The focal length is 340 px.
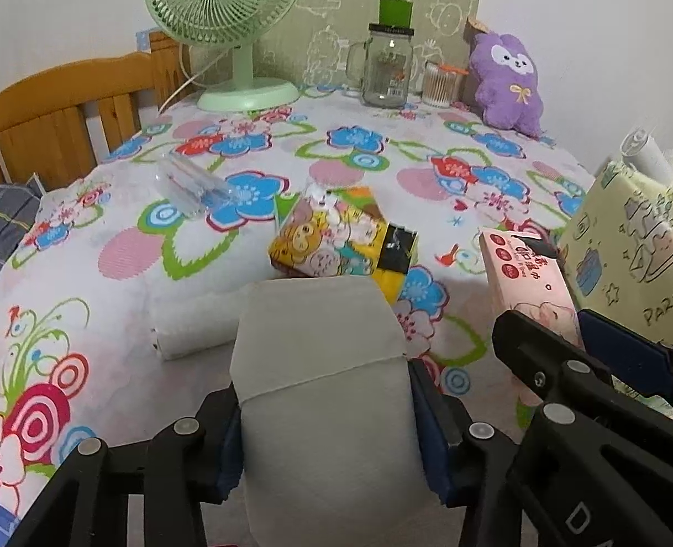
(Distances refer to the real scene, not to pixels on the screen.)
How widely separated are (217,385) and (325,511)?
0.318 ft

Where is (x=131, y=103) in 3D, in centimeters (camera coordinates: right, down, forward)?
(-43.5, -36.4, 56.4)

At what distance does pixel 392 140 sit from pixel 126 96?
57.3cm

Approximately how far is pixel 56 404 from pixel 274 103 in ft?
1.579

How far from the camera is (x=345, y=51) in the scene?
54.7 cm

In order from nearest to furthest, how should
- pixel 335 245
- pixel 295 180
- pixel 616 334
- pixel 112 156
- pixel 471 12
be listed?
pixel 616 334 < pixel 335 245 < pixel 295 180 < pixel 112 156 < pixel 471 12

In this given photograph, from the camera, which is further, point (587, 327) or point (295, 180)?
point (295, 180)

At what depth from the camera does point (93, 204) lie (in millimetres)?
267

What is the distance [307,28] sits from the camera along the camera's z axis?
1.684 feet

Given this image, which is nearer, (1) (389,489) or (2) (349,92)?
(1) (389,489)

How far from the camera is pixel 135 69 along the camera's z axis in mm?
503

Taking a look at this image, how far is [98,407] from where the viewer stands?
13.5 cm

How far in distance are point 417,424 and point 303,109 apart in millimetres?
483

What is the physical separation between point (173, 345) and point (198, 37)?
16.52 inches

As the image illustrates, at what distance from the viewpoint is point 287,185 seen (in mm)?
294

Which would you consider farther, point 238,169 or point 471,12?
point 471,12

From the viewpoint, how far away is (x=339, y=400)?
0.088m

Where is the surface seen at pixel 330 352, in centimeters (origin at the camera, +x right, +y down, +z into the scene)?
(-0.2, 2.3, 9.6)

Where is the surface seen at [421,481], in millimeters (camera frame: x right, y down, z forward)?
(25, 61, 85)

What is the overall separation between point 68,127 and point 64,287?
68.1 cm

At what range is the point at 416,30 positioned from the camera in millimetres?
511

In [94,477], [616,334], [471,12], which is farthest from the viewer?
[471,12]

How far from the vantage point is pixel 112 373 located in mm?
151
